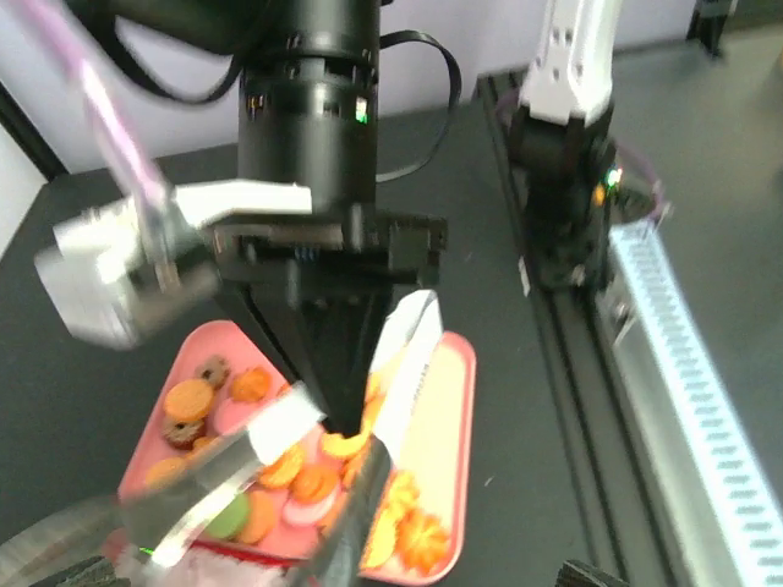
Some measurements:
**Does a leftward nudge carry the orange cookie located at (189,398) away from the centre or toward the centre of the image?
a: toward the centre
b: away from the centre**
b

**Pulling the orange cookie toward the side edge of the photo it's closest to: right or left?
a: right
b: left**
b

